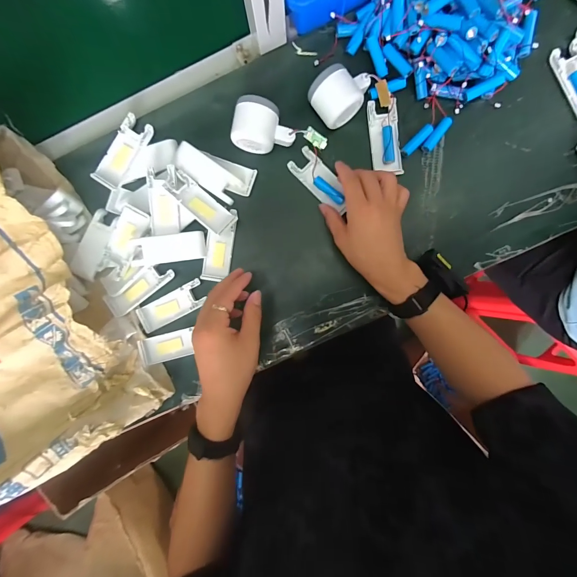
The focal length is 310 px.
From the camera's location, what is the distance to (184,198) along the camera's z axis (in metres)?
0.43

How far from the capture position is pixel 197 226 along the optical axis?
1.493 ft

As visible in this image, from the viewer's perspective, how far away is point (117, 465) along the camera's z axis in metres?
0.92

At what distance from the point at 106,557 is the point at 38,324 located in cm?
146.0

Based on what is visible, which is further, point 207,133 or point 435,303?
point 207,133

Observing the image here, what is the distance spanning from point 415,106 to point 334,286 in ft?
0.92

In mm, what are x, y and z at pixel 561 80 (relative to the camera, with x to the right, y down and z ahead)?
(379, -289, 434)

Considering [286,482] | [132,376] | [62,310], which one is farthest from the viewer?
[132,376]

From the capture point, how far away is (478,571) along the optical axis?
8.54 inches

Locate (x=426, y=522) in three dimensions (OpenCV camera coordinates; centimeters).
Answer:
(11.3, 19.2, 25.6)

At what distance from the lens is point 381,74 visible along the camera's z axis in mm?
432

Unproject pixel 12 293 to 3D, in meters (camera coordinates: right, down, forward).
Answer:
(-0.387, 0.007, 0.438)

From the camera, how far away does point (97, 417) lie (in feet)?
1.46

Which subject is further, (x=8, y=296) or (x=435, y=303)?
(x=8, y=296)

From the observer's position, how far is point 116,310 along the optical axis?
0.46m

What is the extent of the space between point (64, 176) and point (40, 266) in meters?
0.14

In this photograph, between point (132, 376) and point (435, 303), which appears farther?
point (132, 376)

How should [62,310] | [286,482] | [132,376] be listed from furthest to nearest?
1. [132,376]
2. [62,310]
3. [286,482]

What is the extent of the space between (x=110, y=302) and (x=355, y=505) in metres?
0.40

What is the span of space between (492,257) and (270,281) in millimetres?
318

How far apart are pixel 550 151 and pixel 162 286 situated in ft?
1.92

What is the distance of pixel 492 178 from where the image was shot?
43.9 centimetres

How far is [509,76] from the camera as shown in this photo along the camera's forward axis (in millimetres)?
411
